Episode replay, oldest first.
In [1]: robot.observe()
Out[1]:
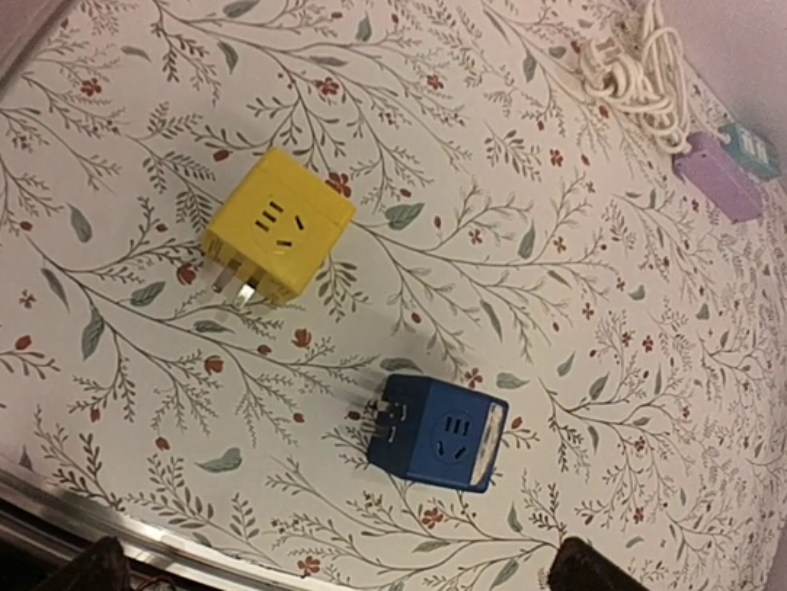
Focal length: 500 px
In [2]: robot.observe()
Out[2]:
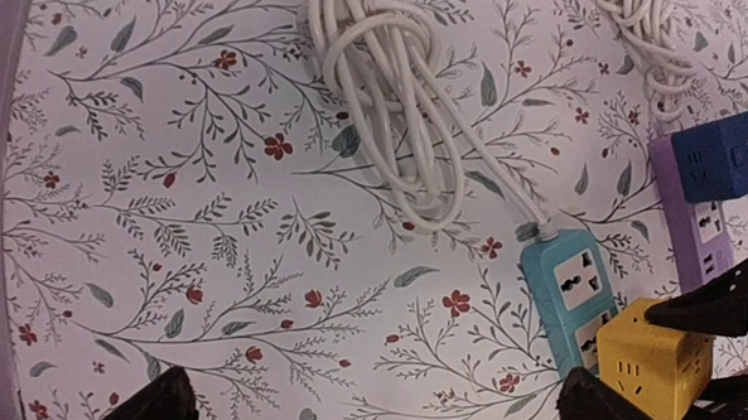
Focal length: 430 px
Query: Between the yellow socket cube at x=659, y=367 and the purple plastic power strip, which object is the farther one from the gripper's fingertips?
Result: the purple plastic power strip
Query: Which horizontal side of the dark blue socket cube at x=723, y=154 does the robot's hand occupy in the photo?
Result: left
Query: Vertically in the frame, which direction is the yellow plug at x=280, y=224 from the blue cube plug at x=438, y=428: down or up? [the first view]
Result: up
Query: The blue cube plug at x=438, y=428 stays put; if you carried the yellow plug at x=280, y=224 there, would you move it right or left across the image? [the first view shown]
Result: right
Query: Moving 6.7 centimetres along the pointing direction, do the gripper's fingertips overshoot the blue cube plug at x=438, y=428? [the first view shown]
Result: no
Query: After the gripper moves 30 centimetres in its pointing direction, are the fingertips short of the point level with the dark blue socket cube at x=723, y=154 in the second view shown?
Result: no
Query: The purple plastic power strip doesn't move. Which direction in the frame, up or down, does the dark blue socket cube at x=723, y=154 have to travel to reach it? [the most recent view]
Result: down
